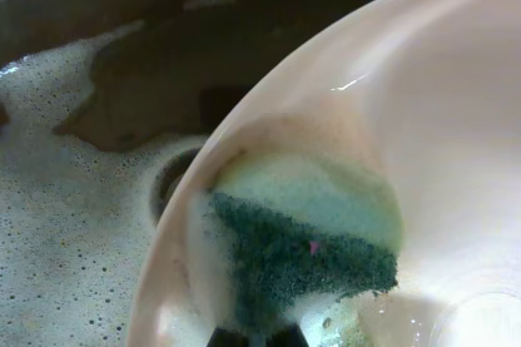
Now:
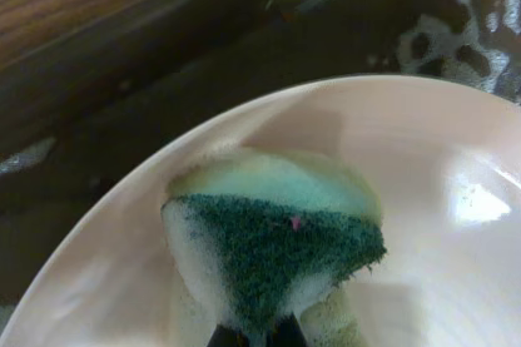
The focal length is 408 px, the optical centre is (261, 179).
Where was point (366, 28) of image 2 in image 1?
out of view
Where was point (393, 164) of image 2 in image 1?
out of view
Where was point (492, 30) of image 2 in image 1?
out of view
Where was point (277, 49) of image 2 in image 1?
out of view
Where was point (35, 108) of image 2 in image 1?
out of view
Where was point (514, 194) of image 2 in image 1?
out of view
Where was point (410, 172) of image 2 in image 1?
out of view
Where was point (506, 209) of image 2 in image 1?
out of view
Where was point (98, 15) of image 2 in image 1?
out of view
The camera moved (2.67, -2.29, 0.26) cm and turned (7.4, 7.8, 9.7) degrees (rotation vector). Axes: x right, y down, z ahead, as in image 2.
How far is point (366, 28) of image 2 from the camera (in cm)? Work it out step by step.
Match in image 1: out of view, so can't triangulate
Depth by eye ~ 11.7 cm
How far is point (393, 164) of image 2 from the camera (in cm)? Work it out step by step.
Match in image 1: out of view, so can't triangulate
Depth by eye ~ 11.3 cm
